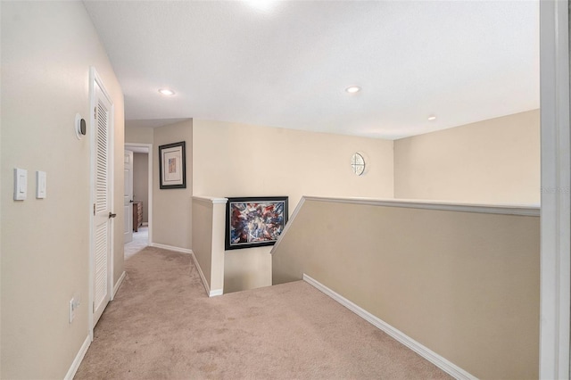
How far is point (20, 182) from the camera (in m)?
0.958
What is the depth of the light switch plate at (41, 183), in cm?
111.3
